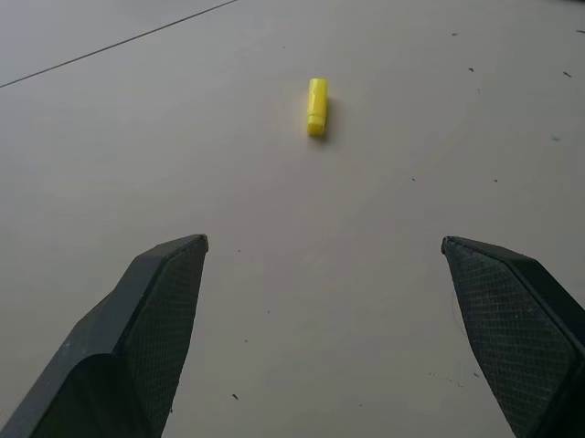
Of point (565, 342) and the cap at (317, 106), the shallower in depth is point (565, 342).
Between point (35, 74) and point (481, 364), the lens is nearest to point (481, 364).
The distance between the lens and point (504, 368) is 2.9 inches.
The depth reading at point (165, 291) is 2.8 inches.
